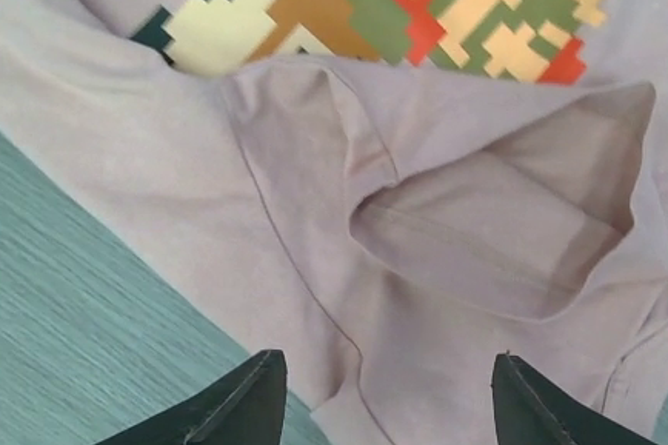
1. I need the distance between the fingertips and the fabric near (397, 225).
Close to 0.11m.
